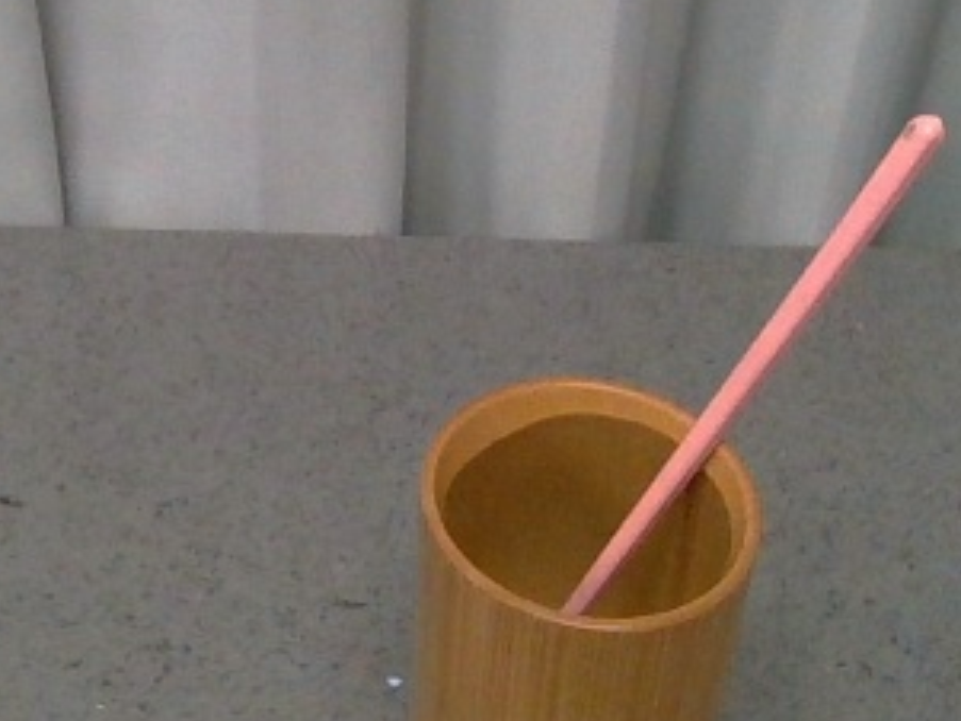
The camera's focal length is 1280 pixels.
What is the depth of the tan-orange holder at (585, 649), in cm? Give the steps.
Real size ≈ 7.4 cm
Opposite edges: (418, 648), (728, 661)
Size in the image = sqrt((728 - 418)^2 + (661 - 648)^2) = 310 px
Distance = focal length * real size / size in the image = 1280 * 7.4 / 310 = 30.6 cm
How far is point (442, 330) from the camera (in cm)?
57.1
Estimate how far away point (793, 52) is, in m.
0.607
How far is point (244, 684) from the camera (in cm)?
41.2
